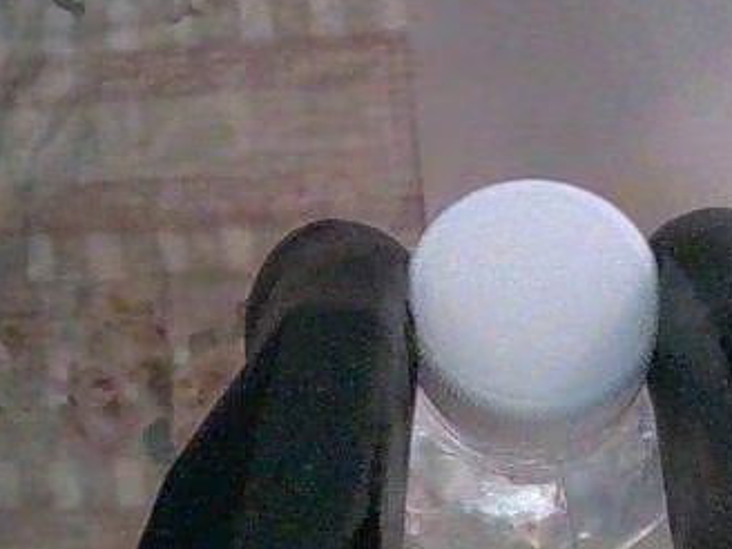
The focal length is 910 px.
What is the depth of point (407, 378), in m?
0.082
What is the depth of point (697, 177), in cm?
61.5
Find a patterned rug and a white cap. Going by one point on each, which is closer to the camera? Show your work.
Patterned rug: pixel (150, 184), depth ~ 66.6 cm
White cap: pixel (534, 304), depth ~ 9.0 cm
Compare the depths: 9.0 < 66.6
Answer: white cap
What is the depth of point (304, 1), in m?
0.633
